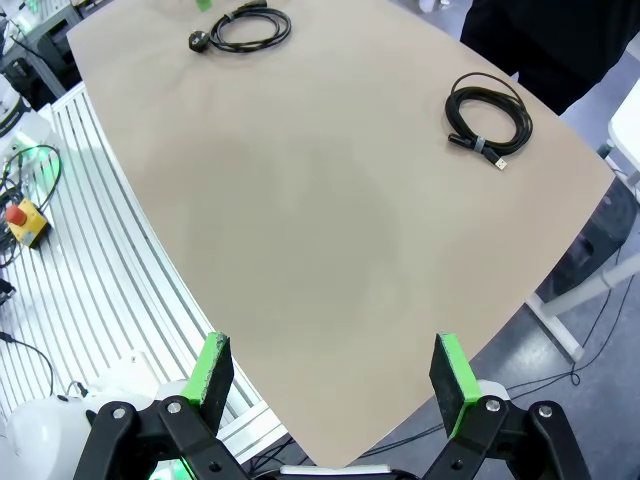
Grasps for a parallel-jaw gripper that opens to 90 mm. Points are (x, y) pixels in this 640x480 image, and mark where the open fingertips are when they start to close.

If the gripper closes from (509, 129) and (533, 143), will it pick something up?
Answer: Yes

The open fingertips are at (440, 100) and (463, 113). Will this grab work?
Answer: Yes

